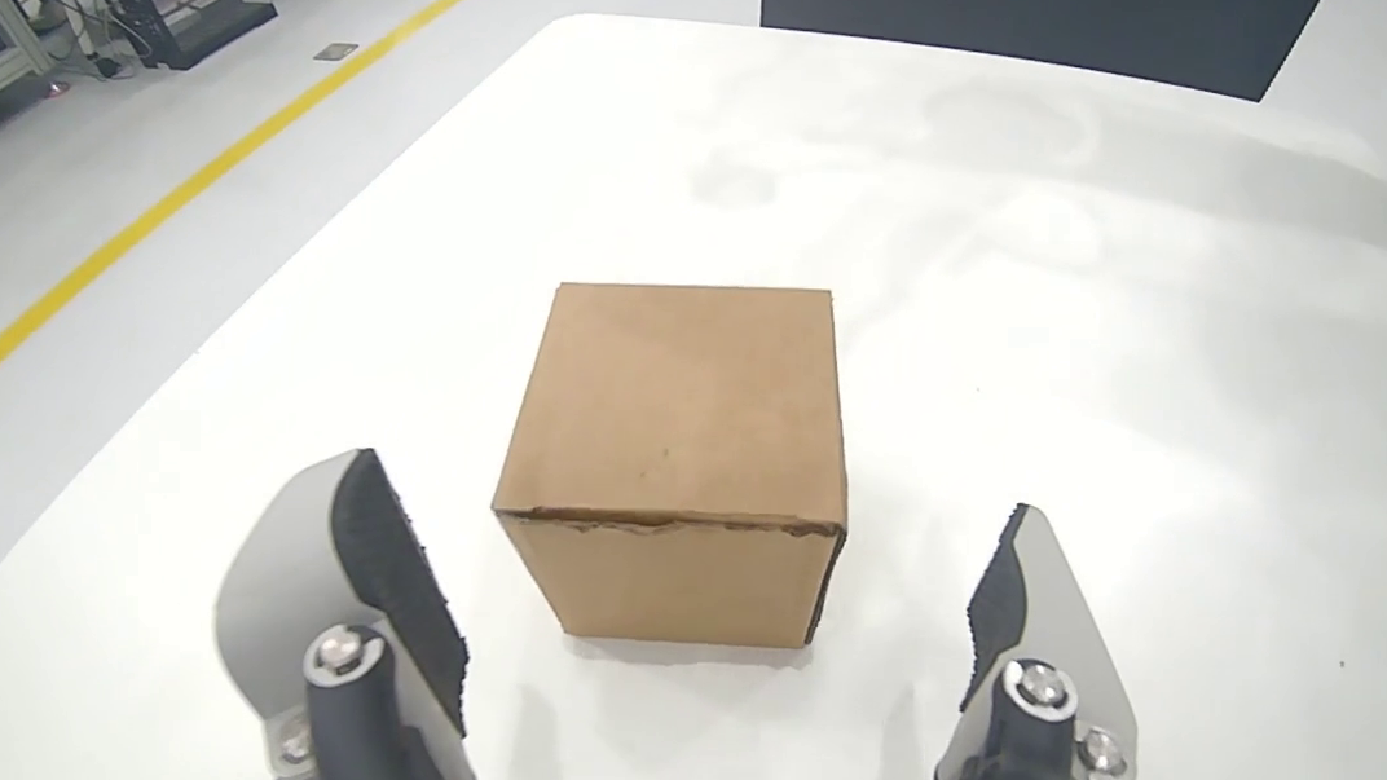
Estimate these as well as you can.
1. Exceeds 10 centimeters in width: the small brown cardboard carton at pixel (678, 476)?
nope
2. Ranking the white rounded table at pixel (1053, 307) and the small brown cardboard carton at pixel (678, 476) by distance from the camera, which comes out farther?
the white rounded table
